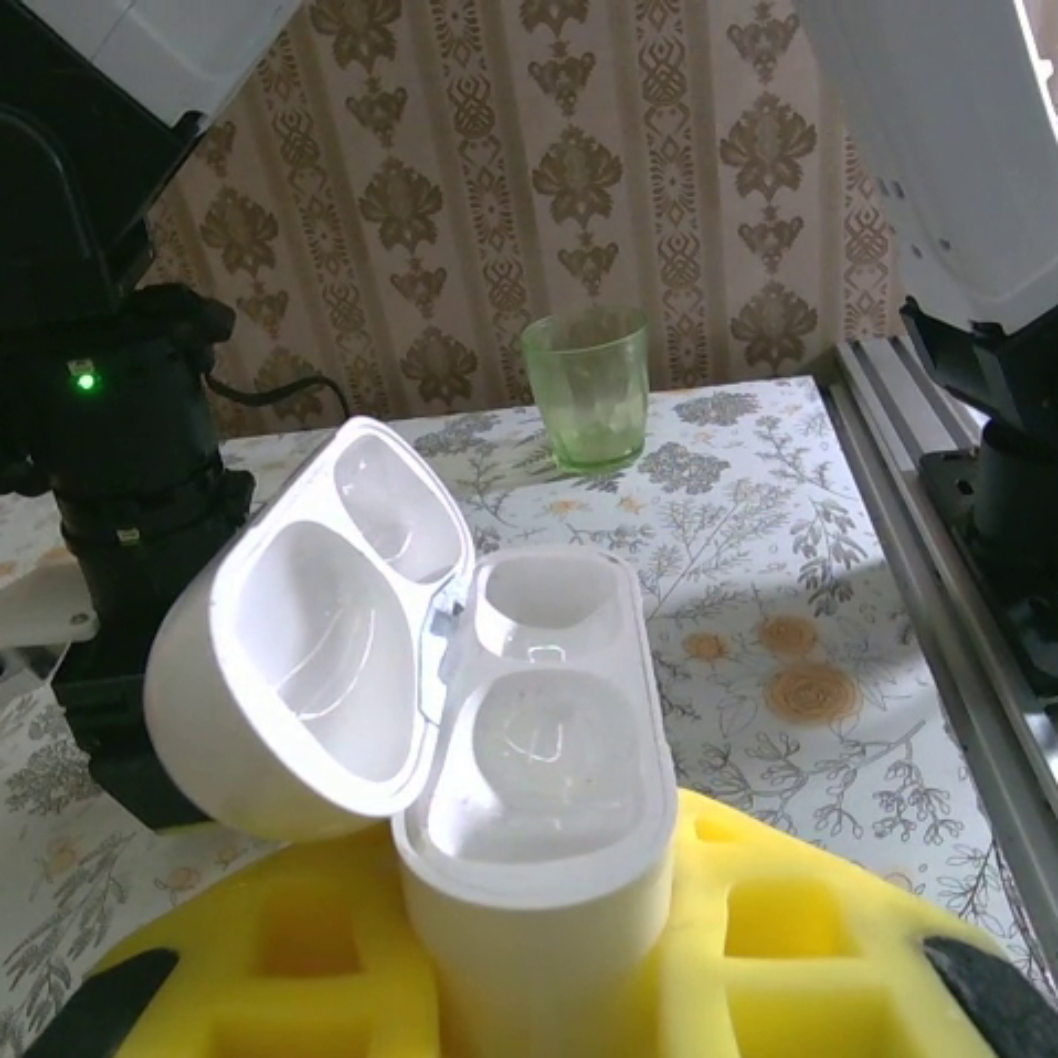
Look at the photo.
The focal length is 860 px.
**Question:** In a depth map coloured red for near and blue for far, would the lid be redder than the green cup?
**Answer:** yes

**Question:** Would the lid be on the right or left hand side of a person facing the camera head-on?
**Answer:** right

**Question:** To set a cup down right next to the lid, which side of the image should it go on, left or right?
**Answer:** left

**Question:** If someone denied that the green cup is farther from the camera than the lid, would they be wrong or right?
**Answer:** wrong

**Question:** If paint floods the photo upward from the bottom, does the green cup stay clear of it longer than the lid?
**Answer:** yes

